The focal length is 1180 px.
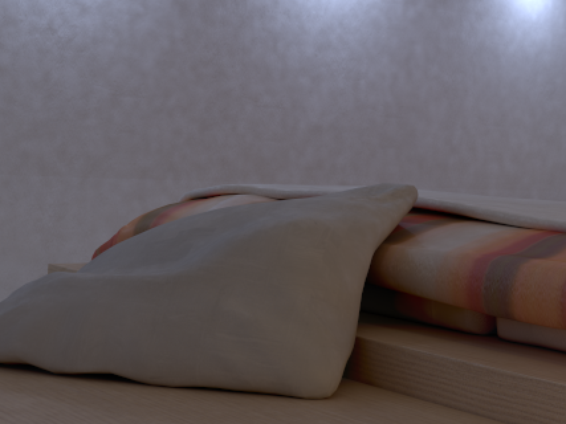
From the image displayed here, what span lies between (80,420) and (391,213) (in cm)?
52

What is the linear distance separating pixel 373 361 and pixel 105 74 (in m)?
2.19

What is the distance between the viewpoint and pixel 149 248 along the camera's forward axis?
152 centimetres

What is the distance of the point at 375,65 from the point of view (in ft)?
13.0

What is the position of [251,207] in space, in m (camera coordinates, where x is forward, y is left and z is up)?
(1.52, 0.04, 0.01)

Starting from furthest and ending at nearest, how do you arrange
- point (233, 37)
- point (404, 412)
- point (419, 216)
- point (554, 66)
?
point (554, 66)
point (233, 37)
point (419, 216)
point (404, 412)

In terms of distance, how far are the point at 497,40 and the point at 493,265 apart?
3.08 metres

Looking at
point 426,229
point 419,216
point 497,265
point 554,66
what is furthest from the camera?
point 554,66

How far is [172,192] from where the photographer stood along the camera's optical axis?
3559mm

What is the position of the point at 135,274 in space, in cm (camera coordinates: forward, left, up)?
(141, 17, -7)

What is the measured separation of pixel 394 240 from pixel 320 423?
423 mm

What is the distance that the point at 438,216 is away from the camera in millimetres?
1641

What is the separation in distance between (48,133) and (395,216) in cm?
198

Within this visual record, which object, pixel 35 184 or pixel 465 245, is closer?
pixel 465 245

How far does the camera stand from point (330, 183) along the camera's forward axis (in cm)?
389

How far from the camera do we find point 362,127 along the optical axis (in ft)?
13.0

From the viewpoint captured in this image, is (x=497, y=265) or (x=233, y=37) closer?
(x=497, y=265)

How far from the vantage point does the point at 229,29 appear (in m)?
3.63

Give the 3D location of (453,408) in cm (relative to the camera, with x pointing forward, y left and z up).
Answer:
(127, -18, -21)

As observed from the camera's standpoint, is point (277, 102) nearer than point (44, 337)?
No

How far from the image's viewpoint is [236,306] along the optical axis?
134 centimetres

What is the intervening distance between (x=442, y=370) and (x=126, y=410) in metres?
0.34

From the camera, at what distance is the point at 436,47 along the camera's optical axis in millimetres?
4122
